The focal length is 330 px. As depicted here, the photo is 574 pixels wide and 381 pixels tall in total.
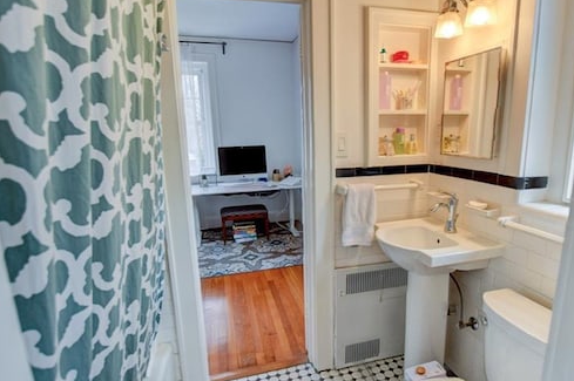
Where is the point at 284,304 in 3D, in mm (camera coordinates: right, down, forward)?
(-7, 924, 2680)

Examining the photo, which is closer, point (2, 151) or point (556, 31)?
point (2, 151)

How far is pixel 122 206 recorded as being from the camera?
0.84 metres

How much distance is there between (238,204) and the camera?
4.63 m

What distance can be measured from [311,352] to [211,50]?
11.9ft

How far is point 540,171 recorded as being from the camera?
4.33 ft

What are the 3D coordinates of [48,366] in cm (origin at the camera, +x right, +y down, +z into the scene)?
(-36, 27, 53)

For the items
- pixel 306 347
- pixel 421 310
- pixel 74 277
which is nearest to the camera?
pixel 74 277

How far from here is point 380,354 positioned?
196 cm

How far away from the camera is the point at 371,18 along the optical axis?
1616 mm

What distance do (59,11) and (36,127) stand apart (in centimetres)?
23

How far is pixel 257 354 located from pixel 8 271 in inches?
74.2

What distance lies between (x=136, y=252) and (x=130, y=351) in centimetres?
26

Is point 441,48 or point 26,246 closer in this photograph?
point 26,246

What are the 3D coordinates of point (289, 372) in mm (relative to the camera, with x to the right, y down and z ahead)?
(22, 1075, 1942)

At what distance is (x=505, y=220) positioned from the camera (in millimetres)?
1332

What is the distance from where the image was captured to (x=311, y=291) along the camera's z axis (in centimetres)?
186

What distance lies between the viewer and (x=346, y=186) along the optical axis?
1678mm

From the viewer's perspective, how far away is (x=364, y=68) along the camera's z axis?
1.67 metres

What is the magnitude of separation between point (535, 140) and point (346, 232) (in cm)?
93

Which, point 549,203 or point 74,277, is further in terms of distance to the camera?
point 549,203

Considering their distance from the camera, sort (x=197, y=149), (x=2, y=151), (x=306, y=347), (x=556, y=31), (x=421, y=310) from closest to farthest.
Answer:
(x=2, y=151), (x=556, y=31), (x=421, y=310), (x=306, y=347), (x=197, y=149)

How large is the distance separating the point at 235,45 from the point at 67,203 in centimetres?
406
